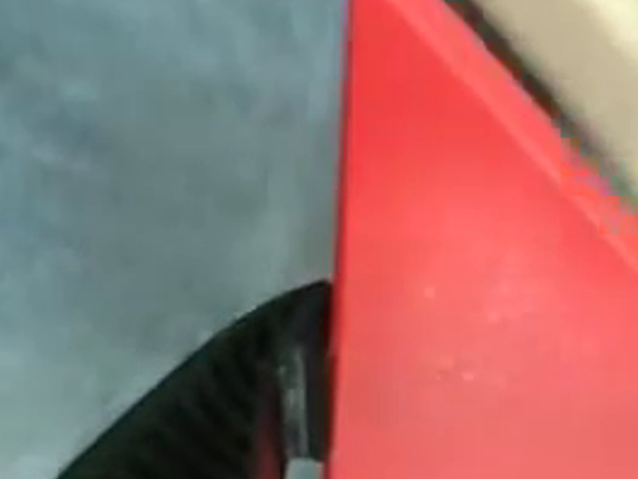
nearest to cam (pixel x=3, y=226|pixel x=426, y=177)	Pixel x=426, y=177.
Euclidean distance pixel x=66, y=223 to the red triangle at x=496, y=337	0.077 m.
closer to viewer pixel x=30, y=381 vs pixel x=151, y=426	Pixel x=151, y=426.
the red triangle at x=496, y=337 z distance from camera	0.109 m.
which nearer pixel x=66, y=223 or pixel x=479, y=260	Pixel x=479, y=260.
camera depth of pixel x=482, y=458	0.117 m.
